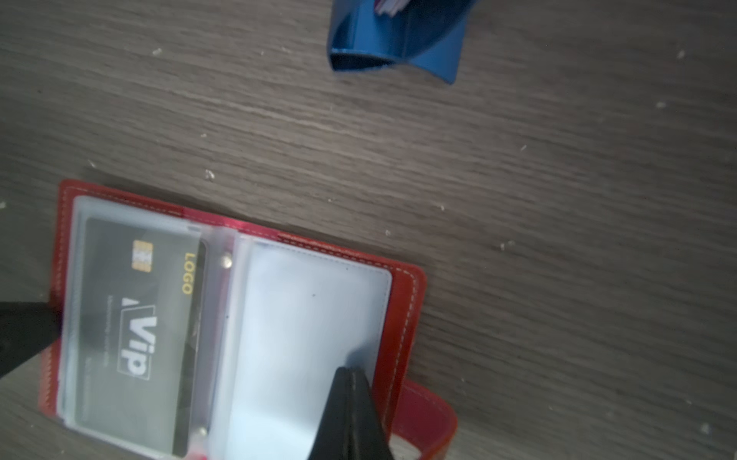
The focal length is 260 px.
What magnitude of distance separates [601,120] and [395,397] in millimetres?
113

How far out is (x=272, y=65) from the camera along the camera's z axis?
9.9 cm

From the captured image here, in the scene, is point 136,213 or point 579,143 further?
point 136,213

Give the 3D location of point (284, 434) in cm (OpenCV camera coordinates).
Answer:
(-2.8, 7.7, 10.4)

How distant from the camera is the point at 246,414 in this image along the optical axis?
0.105 metres

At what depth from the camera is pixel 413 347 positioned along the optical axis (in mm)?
98

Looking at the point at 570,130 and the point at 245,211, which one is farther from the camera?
the point at 245,211

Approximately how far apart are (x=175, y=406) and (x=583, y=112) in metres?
0.179

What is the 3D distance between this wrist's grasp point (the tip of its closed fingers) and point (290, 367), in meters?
0.025

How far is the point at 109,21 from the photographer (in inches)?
4.33

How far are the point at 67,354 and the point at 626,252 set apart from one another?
0.218 metres

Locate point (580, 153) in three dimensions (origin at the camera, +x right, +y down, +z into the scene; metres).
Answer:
(0.074, -0.024, 0.084)

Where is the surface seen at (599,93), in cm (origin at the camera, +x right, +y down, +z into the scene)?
(7.8, -4.1, 8.2)

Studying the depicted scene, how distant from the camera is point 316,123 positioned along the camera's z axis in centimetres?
9.7

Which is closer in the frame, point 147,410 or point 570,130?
point 570,130

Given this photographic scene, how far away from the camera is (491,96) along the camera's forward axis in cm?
8.7

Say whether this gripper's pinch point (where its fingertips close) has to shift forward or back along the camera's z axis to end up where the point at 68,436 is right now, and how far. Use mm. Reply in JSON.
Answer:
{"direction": "forward", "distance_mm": 39}

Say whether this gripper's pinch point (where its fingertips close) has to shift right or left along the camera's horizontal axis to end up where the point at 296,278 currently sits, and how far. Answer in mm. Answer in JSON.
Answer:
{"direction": "left", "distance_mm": 22}

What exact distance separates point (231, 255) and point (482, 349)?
101 mm

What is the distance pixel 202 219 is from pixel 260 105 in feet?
0.160

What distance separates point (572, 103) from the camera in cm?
8.3

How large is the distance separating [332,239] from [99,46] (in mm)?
129

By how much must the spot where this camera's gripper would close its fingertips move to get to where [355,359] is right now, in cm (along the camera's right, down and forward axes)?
(0.1, -0.5, 0.4)

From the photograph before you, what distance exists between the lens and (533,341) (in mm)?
90

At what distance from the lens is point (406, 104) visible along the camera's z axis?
3.60 inches
